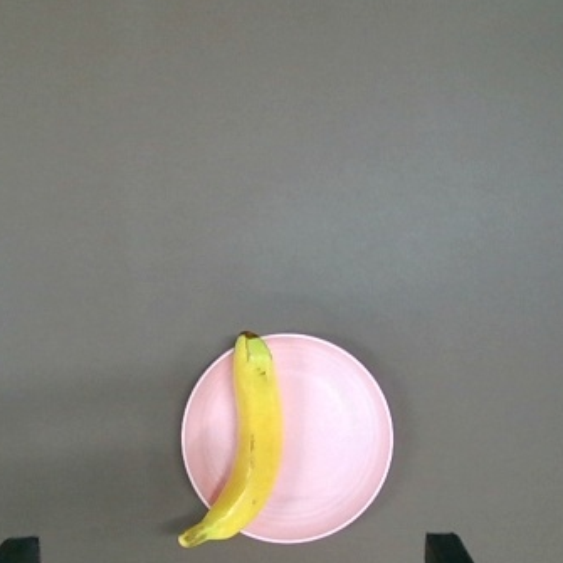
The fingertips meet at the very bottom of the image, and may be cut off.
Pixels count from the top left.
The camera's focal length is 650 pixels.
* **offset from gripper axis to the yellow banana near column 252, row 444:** 0.01m to the left / 0.11m down
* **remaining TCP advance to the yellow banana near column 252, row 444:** 0.42m
